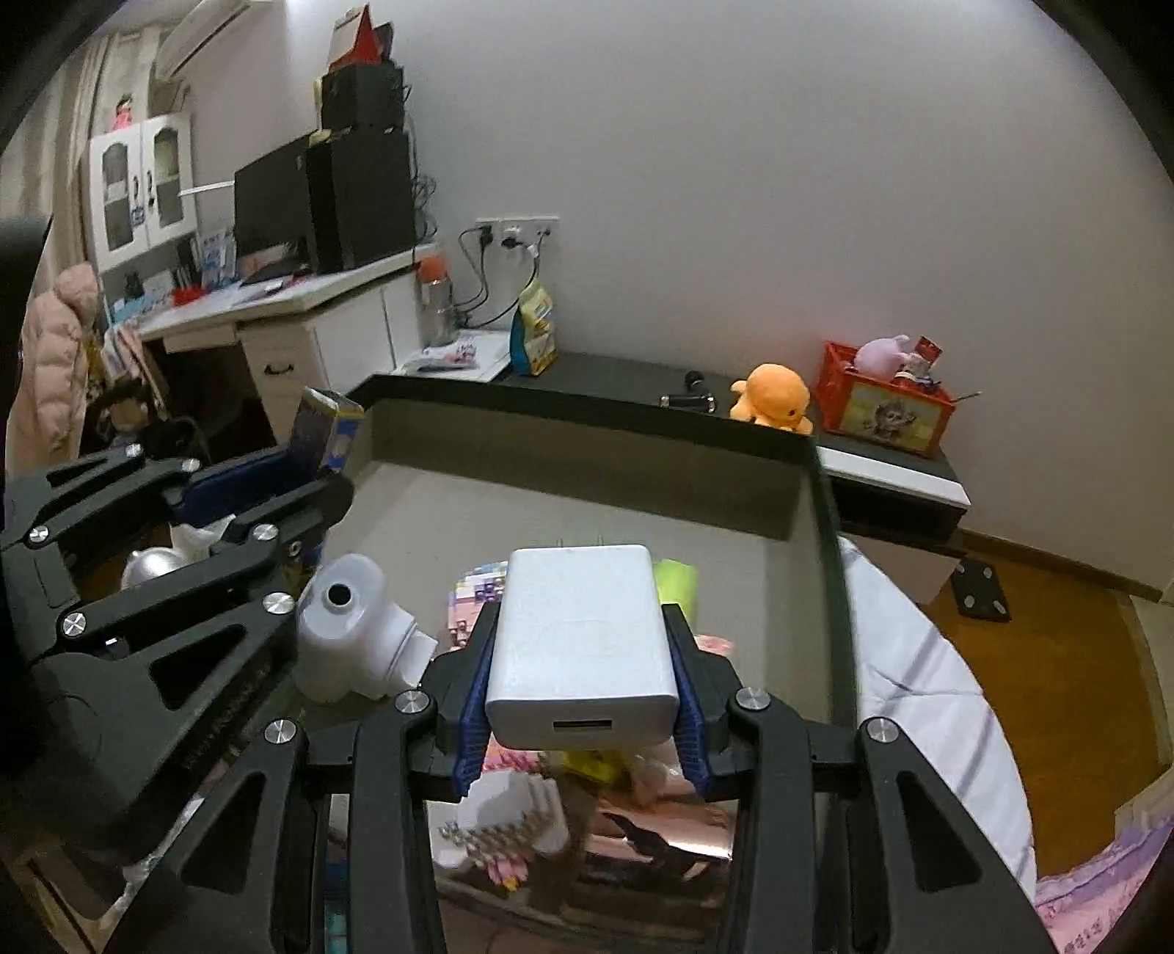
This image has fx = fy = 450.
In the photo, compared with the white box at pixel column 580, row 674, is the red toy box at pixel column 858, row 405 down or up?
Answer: up
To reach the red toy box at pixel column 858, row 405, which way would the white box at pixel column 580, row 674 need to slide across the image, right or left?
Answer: right
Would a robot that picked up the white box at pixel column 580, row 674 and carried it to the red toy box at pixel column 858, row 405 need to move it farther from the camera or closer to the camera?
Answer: farther
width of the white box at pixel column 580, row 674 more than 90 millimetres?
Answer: No
